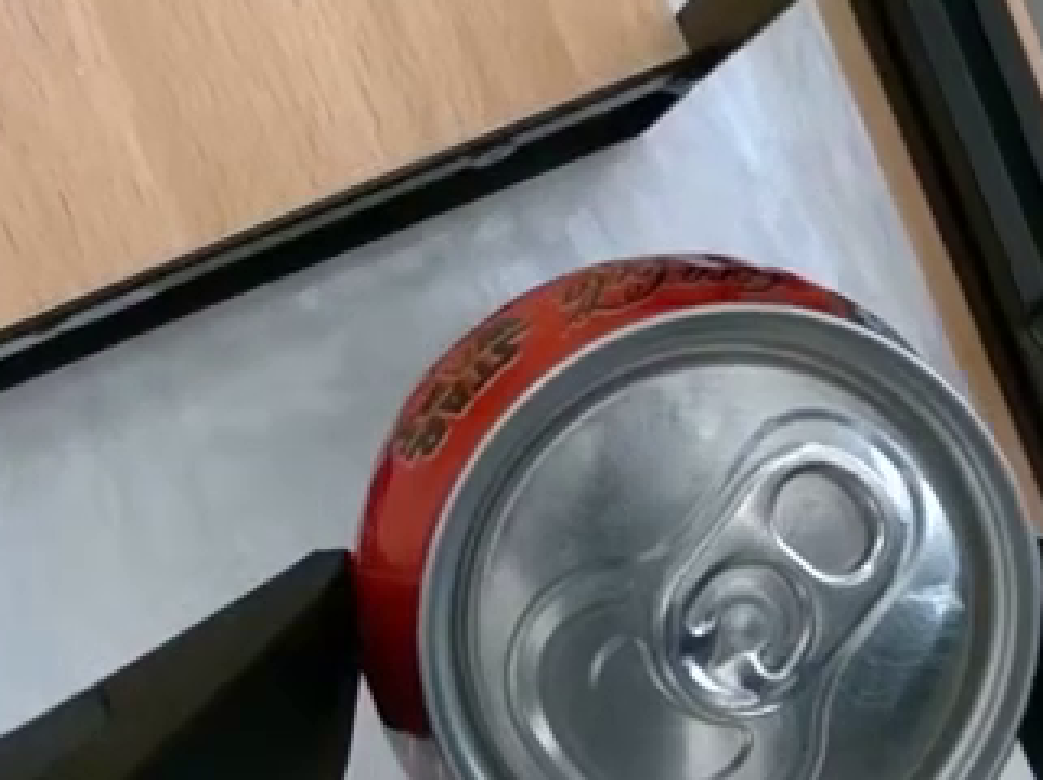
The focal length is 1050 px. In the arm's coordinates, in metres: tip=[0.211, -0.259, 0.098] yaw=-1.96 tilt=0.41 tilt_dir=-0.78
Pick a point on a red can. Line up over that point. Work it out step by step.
Red can: at (693, 615)
Going straight down, the gripper lands at: (677, 610)
Error right in the picture ≈ -0.003 m
Error up in the picture ≈ 0.002 m
Picture right, in the arm's axes = (cos(yaw), sin(yaw)) = (cos(-1.96), sin(-1.96)) = (-0.379, -0.925)
Picture up, in the arm's axes = (-sin(yaw), cos(yaw)) = (0.925, -0.379)
Move = error right · picture right + error up · picture up = -0.003 · (-0.379, -0.925) + 0.002 · (0.925, -0.379) = (0.003, 0.002) m
Target = tip + move = (0.211, -0.259) + (0.003, 0.002) = (0.214, -0.257) m
Distance to move = √(0.003² + 0.002²) = 0.004 m
Lined up before the move (within 0.02 m)? 0.004 < 0.02, so yes
